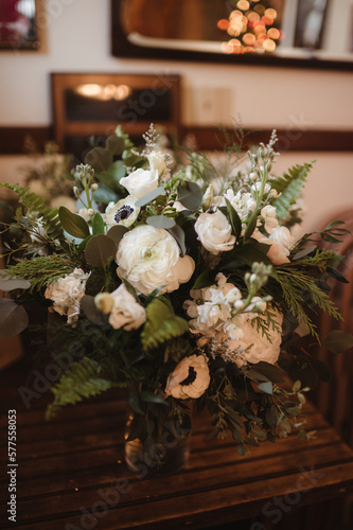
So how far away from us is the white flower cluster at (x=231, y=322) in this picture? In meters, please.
0.813 m
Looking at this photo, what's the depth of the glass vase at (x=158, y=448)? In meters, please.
0.943 m
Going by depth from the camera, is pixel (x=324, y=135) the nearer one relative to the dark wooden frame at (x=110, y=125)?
no
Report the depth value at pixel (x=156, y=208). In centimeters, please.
84.6 cm
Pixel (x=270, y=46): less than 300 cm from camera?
yes
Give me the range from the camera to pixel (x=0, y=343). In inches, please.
46.1 in
